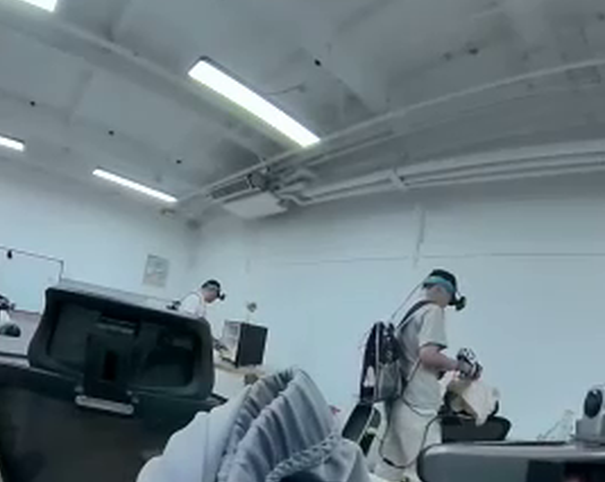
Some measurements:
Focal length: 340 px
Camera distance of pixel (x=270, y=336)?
~434.9 cm

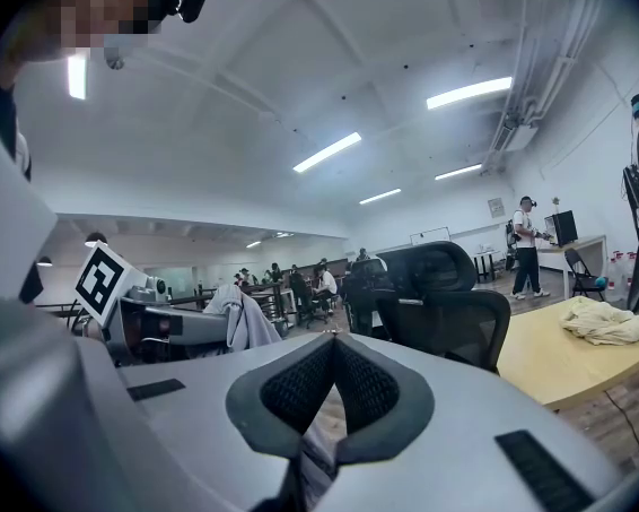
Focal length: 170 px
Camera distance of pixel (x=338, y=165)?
~391.6 cm

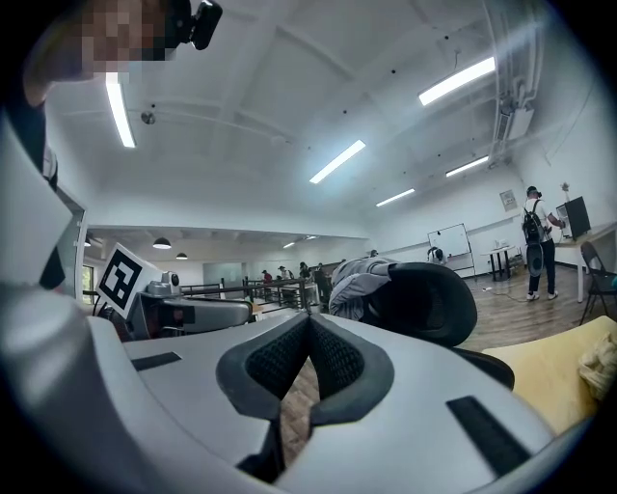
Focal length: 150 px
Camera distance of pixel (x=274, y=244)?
~612.2 cm

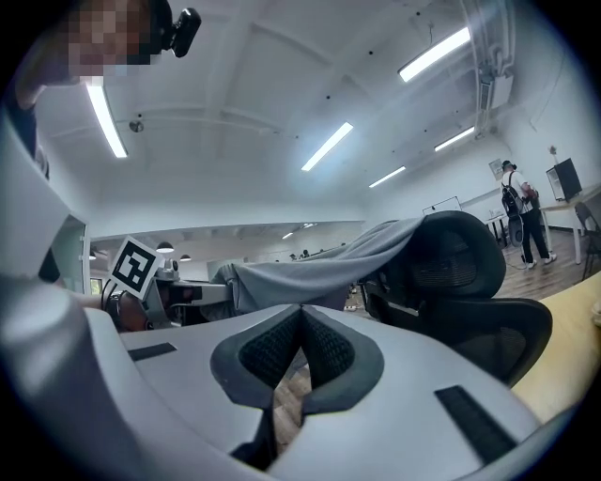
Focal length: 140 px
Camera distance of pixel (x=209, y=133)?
~209.2 cm

